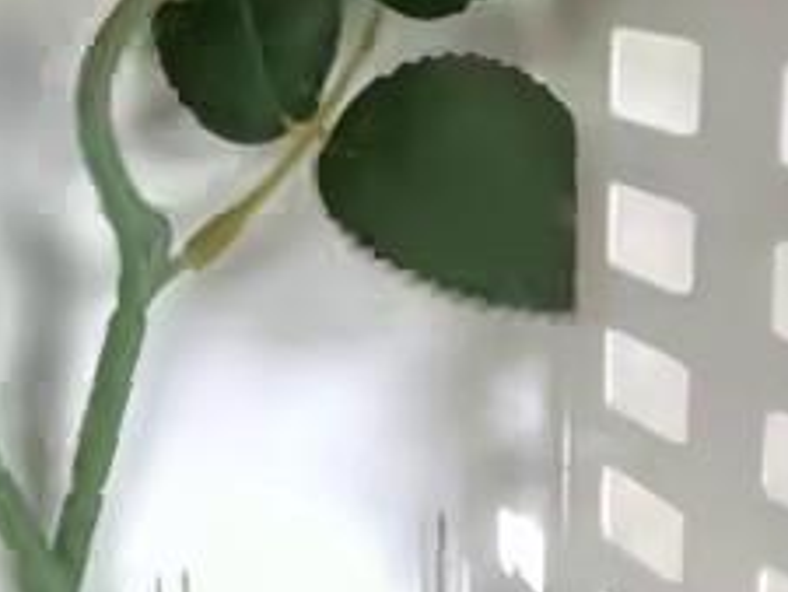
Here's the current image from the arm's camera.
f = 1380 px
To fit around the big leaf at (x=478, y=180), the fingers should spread 4 centimetres.
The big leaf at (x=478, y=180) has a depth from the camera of 20 centimetres.
